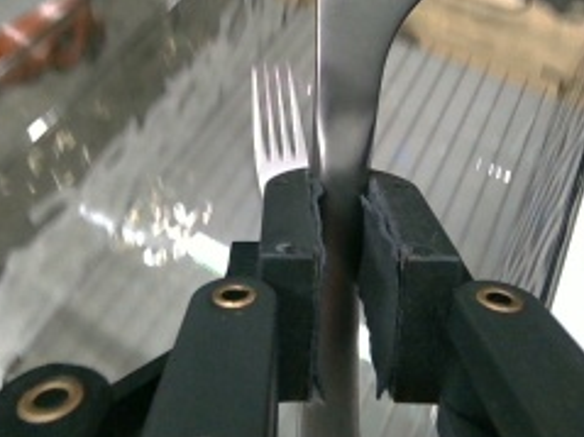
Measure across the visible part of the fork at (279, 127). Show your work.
Physical size ≈ 2.3 cm
Opposite edges: (254, 130), (301, 126)
Size in pixels = sqrt((301 - 254)^2 + (130 - 126)^2) = 47 px
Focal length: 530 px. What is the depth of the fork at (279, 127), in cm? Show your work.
Distance from the camera = focal length * physical size / size in pixels = 530 * 2.3 / 47 = 25.9 cm
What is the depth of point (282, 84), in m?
0.273
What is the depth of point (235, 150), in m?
0.251
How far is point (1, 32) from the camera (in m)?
0.277
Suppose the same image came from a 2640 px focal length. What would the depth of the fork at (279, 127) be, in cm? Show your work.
Distance from the camera = focal length * physical size / size in pixels = 2640 * 2.3 / 47 = 129.2 cm
